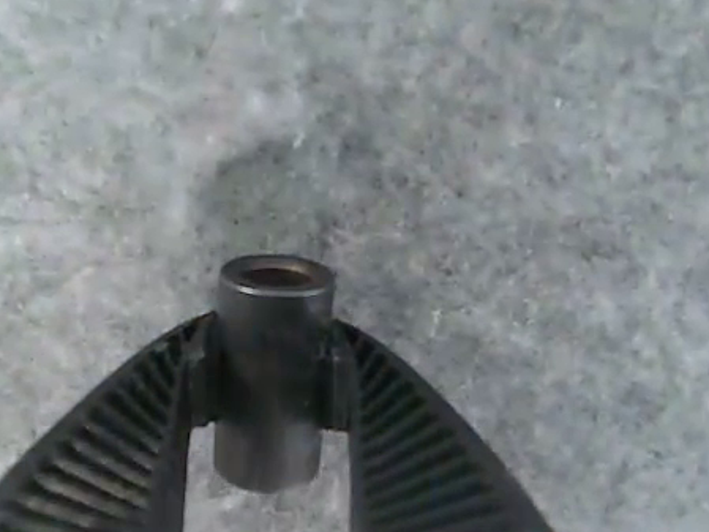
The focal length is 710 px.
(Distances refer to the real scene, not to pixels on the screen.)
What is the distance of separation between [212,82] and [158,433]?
2.38 inches

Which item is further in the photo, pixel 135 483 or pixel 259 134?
pixel 259 134

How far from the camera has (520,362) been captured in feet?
0.454

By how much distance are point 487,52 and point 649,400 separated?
2.90 inches

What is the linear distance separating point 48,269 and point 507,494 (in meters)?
0.086

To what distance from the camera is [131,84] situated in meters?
0.121

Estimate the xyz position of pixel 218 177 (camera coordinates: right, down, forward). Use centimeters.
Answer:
(-2.4, -1.6, 12.5)

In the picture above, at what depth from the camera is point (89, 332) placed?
0.128 metres

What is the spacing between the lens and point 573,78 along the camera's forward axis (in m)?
0.129

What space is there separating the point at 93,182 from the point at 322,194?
0.133ft

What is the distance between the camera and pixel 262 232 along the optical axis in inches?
5.04

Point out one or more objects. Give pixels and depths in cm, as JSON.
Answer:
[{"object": "sleeve", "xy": [270, 412], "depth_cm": 11.4}]

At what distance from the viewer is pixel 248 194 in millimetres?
126

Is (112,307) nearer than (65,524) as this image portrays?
No

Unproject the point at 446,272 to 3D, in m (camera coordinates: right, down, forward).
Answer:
(0.017, 0.001, 0.133)

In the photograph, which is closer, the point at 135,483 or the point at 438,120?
the point at 135,483

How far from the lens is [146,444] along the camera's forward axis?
3.70 inches

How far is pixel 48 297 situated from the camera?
0.414 ft
